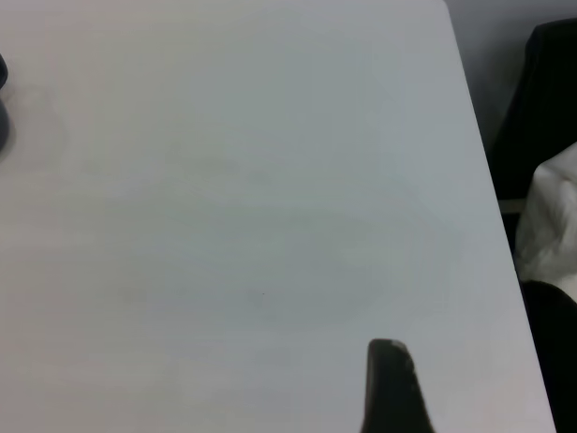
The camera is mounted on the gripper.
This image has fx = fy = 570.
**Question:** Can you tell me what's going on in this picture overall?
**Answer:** The camera looks down on a smooth, light-coloured surface, probably a tabletop, with almost nothing on it. Dark rounded shapes poke in at the left and bottom edges, and the one at the bottom is probably part of the gripper. Past the right-hand edge of the surface there are black objects and something whitish and crumpled.

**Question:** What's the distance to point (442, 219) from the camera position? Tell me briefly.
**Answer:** Estimated at 56.6 centimetres.

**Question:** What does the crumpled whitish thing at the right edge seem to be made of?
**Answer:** Fabric, or possibly thin plastic

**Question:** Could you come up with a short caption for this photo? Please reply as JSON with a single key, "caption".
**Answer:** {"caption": "A mostly bare, pale tabletop seen from above, with dark shapes at its edges"}

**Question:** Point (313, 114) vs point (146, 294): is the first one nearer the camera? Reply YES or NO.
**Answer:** NO

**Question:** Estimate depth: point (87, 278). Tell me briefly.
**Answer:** 49.2 centimetres or so.

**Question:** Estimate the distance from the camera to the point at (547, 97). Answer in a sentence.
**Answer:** That's 82.9 centimetres.

